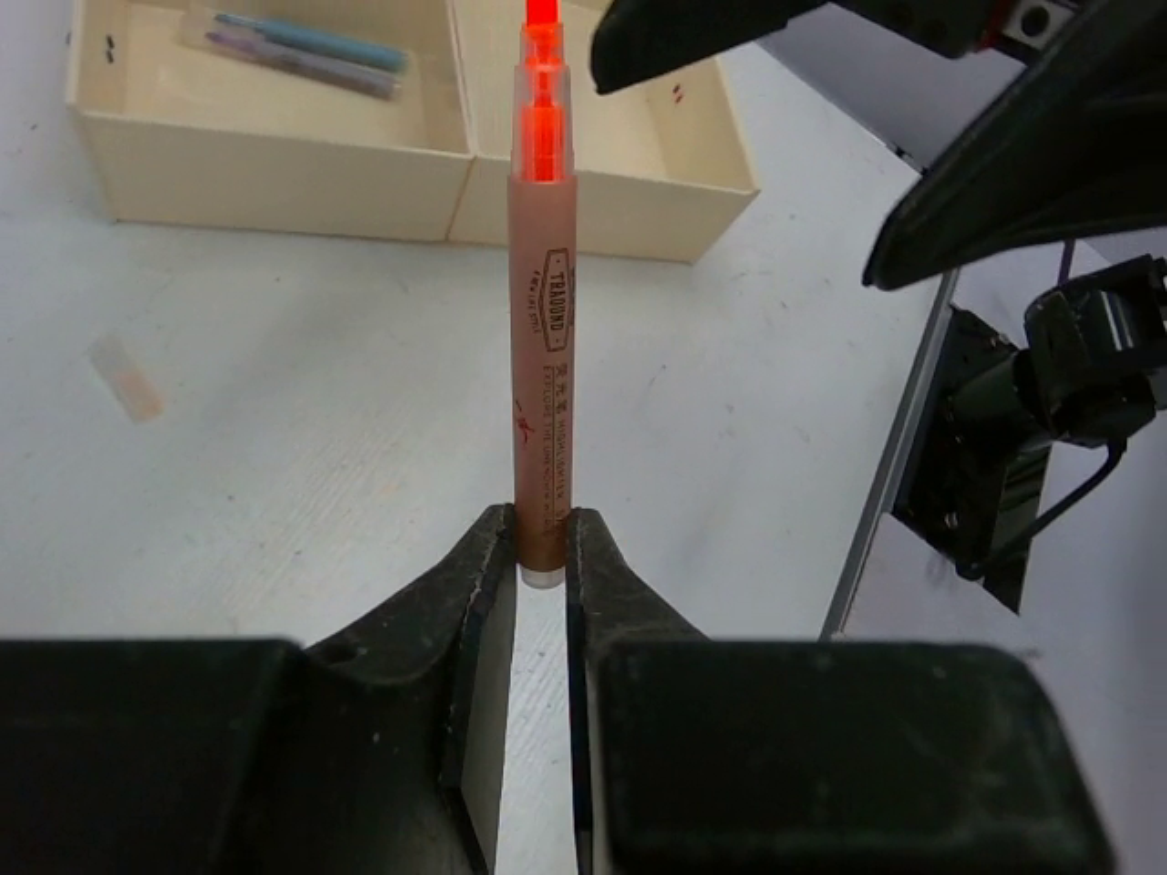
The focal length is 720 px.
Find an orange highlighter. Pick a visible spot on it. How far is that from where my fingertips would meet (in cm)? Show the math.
Where the fingertips would meet: at (543, 525), depth ~ 14.9 cm
Orange highlighter: at (540, 195), depth ~ 10.8 cm
Forward = object depth - fingertip depth = 10.8 - 14.9 = -4.1 cm
Right of the fingertips ~ 0.1 cm
Down from the fingertips ~ -5.4 cm
Straight-line distance = sqrt(forward**2 + right**2 + down**2) = sqrt((-4.1)**2 + 0.1**2 + (-5.4)**2) = 6.8 cm
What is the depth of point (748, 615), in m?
0.389
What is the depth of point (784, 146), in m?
0.553
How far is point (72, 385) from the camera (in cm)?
31.0
